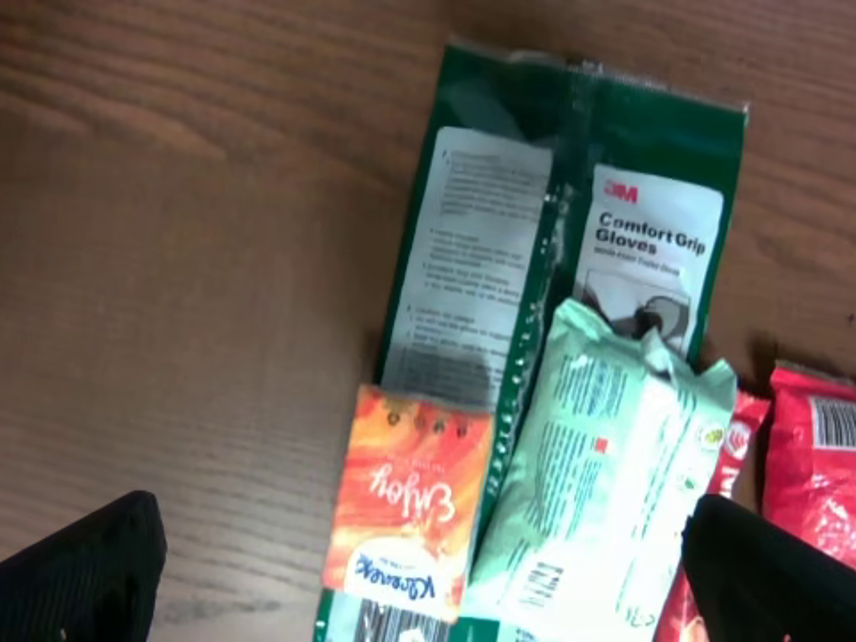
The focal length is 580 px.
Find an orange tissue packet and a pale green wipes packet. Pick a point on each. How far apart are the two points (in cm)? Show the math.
Orange tissue packet: pixel (418, 457), depth ≈ 20.2 cm
Pale green wipes packet: pixel (626, 418), depth ≈ 21.1 cm
Offset in the image plane ≈ 7.7 cm
Depth offset = 21.1 - 20.2 = 0.9 cm
Total distance = sqrt(offset in the image plane^2 + depth offset^2) = sqrt(7.7^2 + 0.9^2) = 7.8 cm
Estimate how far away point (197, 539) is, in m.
0.238
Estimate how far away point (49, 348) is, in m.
0.240
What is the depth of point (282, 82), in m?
0.252
